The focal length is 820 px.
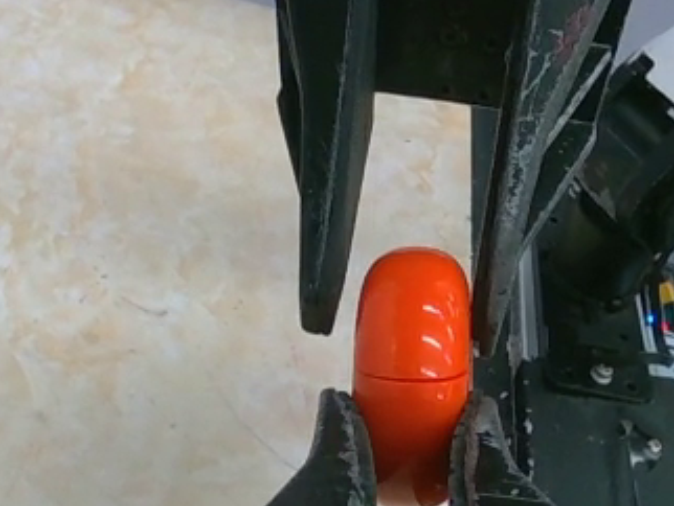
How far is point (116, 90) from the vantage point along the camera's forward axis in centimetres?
58.9

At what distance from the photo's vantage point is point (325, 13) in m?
0.150

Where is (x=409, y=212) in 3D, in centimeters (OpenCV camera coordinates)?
(5.0, -2.7, 56.5)

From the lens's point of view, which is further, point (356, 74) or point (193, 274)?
point (193, 274)

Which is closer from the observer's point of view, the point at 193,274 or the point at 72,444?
the point at 72,444

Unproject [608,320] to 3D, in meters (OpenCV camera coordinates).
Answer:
(0.174, 0.044, 0.510)

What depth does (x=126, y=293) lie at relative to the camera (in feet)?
1.517

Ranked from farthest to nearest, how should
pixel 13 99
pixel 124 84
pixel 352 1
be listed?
pixel 124 84
pixel 13 99
pixel 352 1

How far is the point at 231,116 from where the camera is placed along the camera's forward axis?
1.960 feet

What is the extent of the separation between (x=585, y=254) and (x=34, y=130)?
35.5 cm

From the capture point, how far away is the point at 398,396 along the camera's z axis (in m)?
0.131

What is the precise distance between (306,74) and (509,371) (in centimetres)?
37.2

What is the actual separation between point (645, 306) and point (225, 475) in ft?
1.021

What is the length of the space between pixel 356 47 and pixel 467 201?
1.440 ft

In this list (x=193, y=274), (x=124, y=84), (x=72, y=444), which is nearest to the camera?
(x=72, y=444)

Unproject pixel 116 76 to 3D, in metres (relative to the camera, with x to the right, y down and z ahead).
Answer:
(-0.153, -0.123, 0.601)

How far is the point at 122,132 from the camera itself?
0.558m

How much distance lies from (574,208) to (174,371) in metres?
0.257

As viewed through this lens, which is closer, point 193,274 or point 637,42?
point 193,274

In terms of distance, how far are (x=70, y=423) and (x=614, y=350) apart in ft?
1.034

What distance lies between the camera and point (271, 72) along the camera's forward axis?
2.123ft

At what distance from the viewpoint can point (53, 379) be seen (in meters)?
0.415

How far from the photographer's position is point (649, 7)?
2.389 feet
